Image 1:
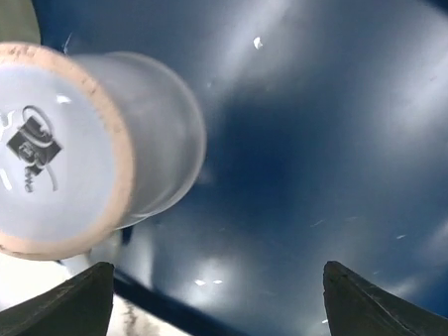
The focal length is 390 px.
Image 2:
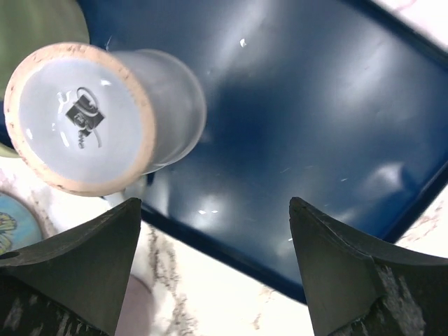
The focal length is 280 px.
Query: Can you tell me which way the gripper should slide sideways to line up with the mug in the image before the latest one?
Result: left
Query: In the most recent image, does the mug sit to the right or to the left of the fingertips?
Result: left
